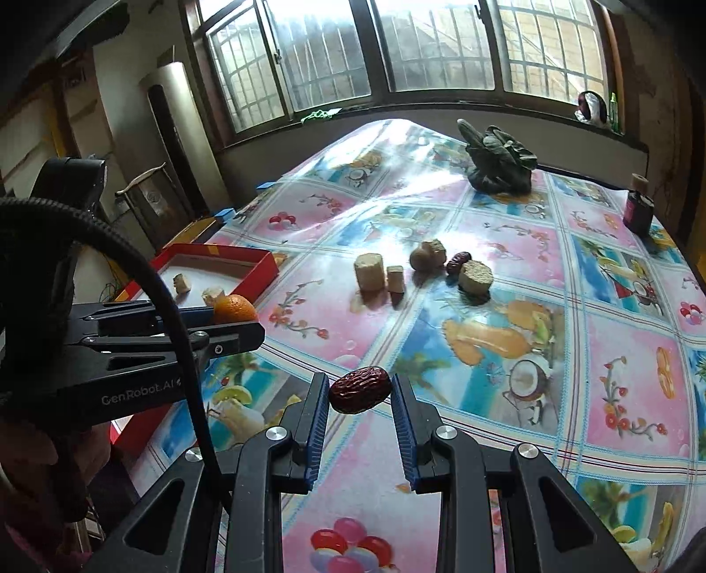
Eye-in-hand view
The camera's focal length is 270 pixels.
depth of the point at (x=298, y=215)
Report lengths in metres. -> approximately 0.405 m
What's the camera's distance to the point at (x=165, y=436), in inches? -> approximately 7.0 in
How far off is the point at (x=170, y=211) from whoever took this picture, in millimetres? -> approximately 1437 mm
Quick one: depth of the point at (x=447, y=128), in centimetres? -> approximately 100.8 cm
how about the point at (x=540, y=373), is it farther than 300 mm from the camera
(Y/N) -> N
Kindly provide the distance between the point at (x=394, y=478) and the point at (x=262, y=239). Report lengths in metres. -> approximately 0.369 m
